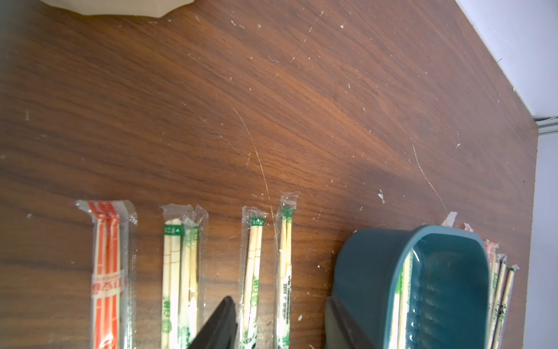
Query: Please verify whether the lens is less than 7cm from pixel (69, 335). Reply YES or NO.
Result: NO.
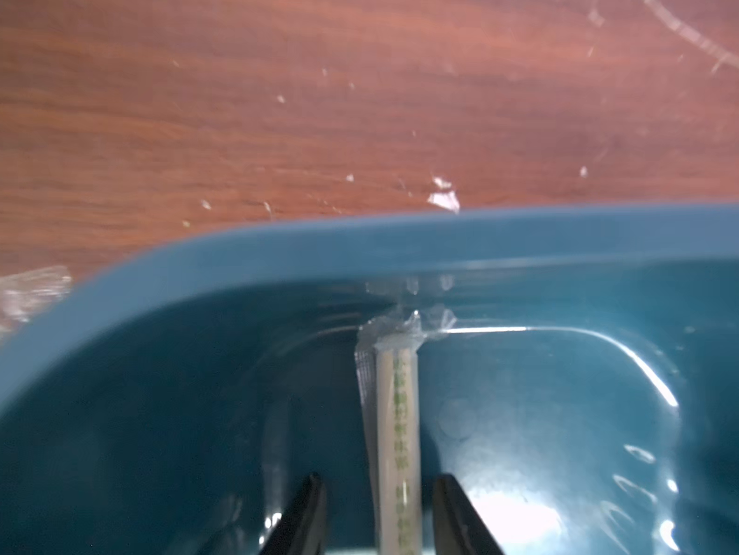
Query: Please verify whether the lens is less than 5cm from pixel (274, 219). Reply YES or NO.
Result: NO.
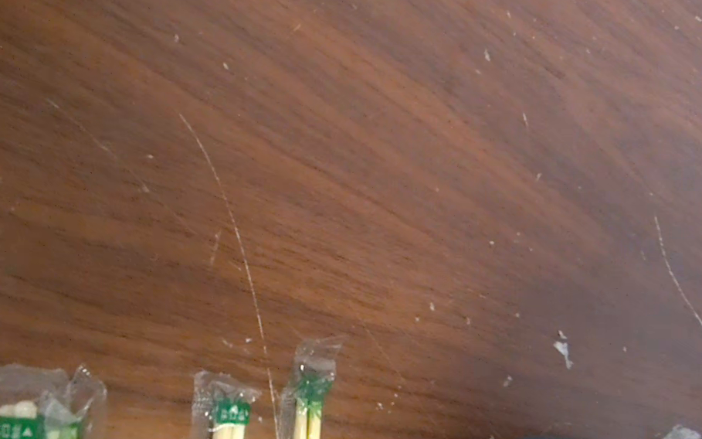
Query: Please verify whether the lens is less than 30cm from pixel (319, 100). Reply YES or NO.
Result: YES.
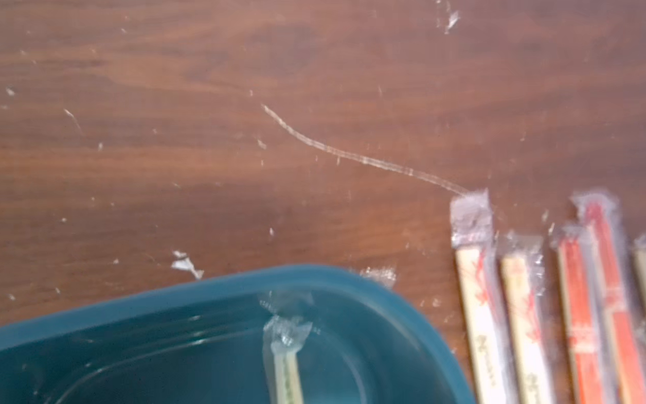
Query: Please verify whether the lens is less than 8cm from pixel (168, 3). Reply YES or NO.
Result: NO.
